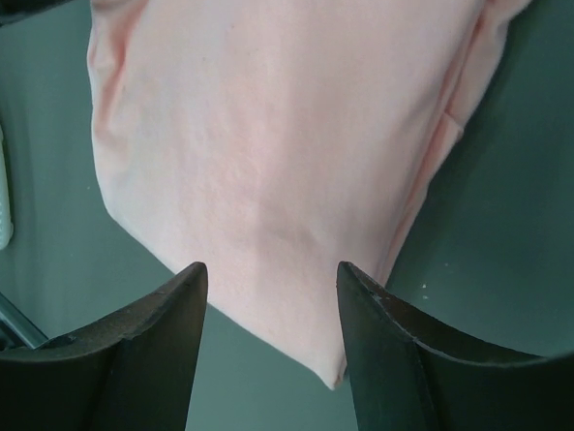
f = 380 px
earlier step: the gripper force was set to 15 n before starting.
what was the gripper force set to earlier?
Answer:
it was set to 15 n.
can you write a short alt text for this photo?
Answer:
a pale pink cloth lies on a dark greenish surface with two black gripper fingers in front of it.
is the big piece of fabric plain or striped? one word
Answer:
plain
What's the distance from my viewpoint to the point located at (281, 129), in inches? Reply in plain English.
Answer:
That's 7.1in.
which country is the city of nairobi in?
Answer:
nairobi is in kenya.
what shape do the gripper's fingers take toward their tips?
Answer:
they get narrower toward rounded tips.
For the surface at (122, 404) and the surface at (295, 325), which is farther from the camera? Reply in plain English.
Answer:
I think the surface at (295, 325).
distance the surface at (438, 88) and the point located at (281, 129)
In inches, please. Reply in plain English.
Answer:
Roughly 2.8in in a straight line.
